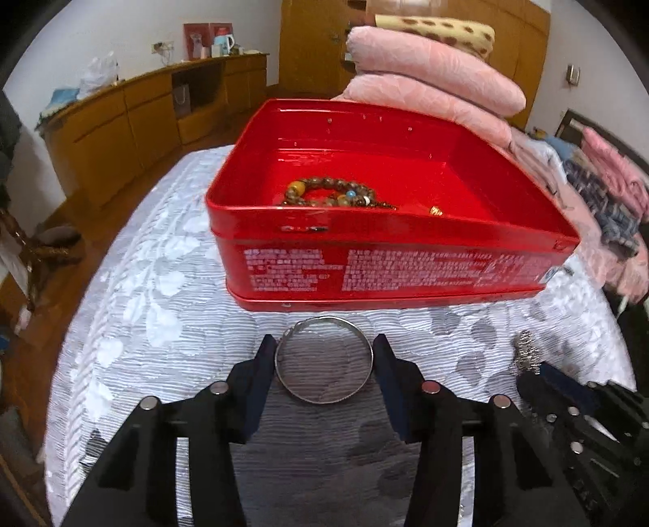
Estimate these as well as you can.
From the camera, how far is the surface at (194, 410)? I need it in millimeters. 62 mm
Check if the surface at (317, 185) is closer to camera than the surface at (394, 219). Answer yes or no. no
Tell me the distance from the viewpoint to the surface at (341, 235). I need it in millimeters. 94 mm
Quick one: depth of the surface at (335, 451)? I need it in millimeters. 90 mm
